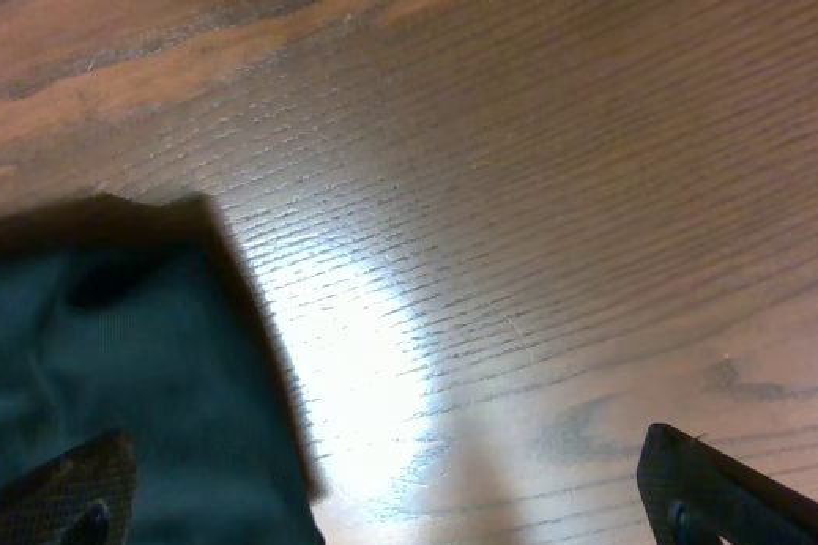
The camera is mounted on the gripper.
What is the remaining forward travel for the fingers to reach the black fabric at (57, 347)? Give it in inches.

The black fabric: 3.6 inches.

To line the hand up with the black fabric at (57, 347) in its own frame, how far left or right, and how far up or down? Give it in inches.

You'd move 4.8 inches left and 1.2 inches down.

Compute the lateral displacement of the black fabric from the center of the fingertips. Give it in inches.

From here, 4.8 inches left.

